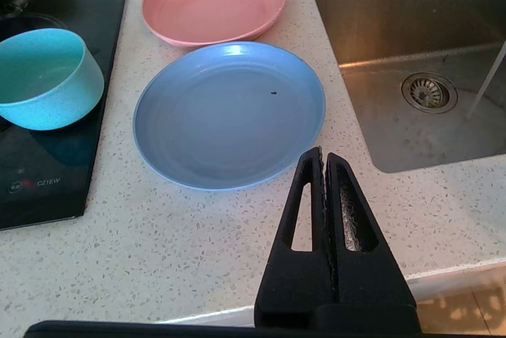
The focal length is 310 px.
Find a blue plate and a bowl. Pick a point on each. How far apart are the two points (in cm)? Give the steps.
Blue plate: at (229, 113), depth: about 34.6 cm
Bowl: at (42, 77), depth: about 36.0 cm
Gap across the image: about 23.3 cm
Depth gap = 36.0 - 34.6 = 1.4 cm
Total distance = sqrt(gap across the image^2 + depth gap^2) = sqrt(23.3^2 + 1.4^2) = 23.3 cm
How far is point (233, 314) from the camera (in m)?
0.25
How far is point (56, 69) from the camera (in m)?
0.36
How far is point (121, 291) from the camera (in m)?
0.26
